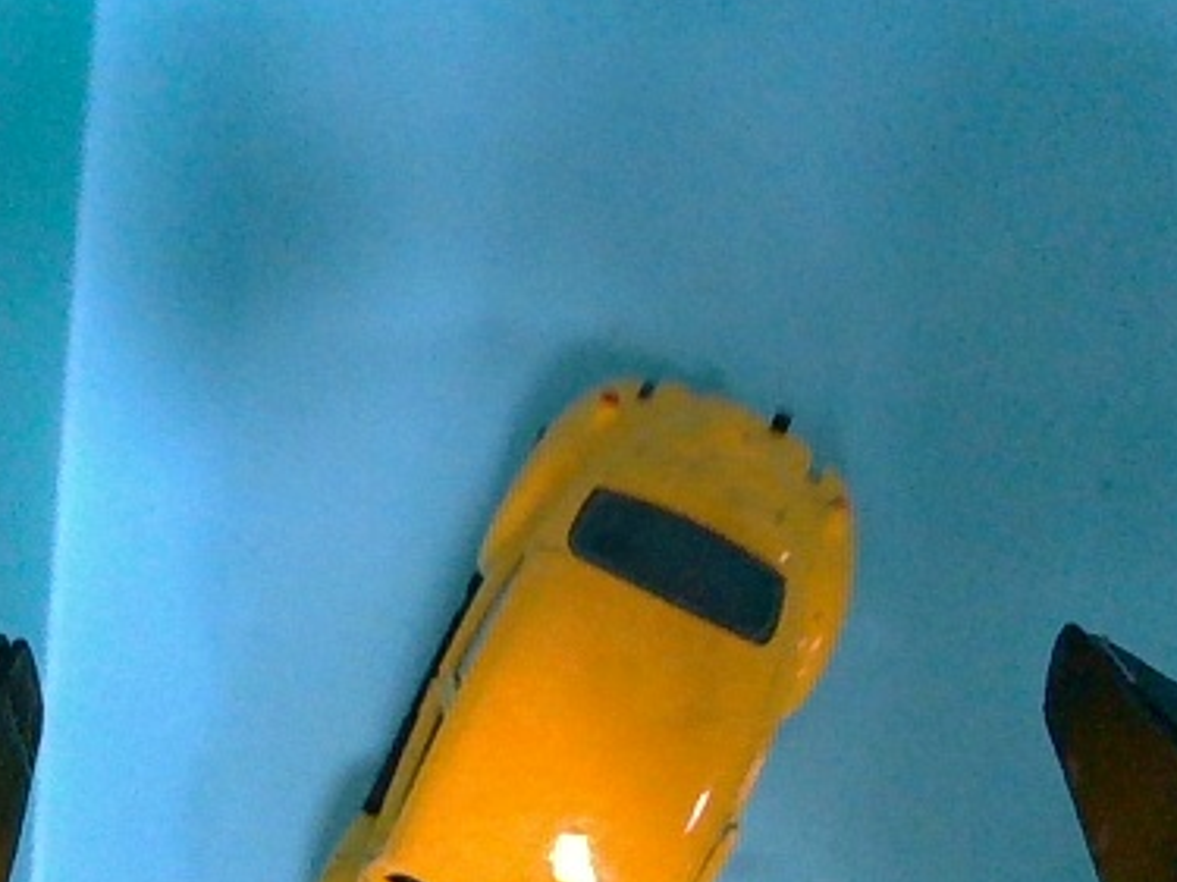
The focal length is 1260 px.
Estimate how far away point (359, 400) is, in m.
0.19
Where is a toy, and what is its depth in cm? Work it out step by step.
Position in the image: (525, 864)
Endpoints: (424, 684), (735, 835)
Span in the image = sqrt((735 - 424)^2 + (835 - 684)^2) = 346 px
Real span: about 4.0 cm
Depth = focal length * real span / span in the image = 1260 * 4.0 / 346 = 14.6 cm
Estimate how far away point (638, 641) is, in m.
0.14
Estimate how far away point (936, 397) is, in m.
0.17
